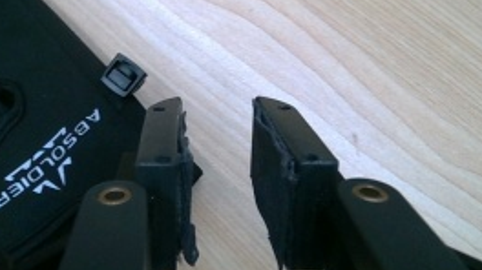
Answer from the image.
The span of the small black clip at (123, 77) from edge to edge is 1.4 centimetres.
